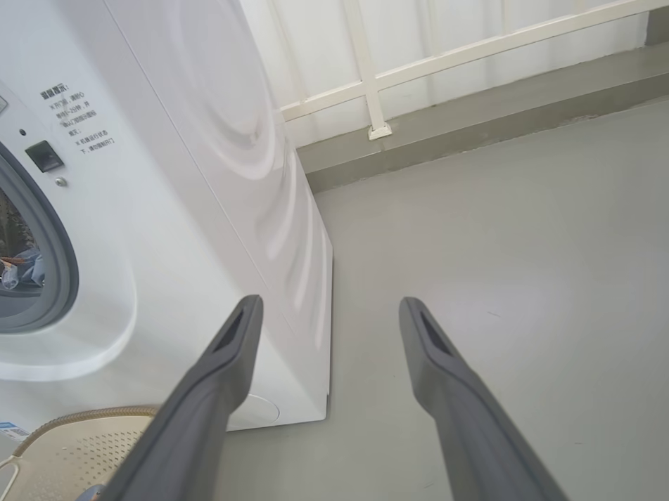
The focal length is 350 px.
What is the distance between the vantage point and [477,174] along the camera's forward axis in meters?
0.854

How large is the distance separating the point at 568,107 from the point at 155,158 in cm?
99.7

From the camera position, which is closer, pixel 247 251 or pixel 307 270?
pixel 247 251

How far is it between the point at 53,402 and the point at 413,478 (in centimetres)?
49.3

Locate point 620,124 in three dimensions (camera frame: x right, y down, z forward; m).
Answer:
(0.667, -0.294, 0.818)

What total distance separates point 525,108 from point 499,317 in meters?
0.633

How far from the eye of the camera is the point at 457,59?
36.16 inches

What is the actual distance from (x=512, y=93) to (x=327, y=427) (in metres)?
0.989

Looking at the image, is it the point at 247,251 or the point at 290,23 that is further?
the point at 290,23

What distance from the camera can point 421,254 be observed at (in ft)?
2.292

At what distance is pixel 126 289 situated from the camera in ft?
1.088

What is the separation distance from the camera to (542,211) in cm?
68.3

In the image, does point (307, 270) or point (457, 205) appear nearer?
point (307, 270)

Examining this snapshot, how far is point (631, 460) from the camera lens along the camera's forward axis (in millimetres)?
353

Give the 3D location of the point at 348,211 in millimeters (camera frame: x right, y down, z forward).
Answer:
(36, -102, 911)

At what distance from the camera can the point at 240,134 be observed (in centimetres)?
39.8

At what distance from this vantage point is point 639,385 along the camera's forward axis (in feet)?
1.329
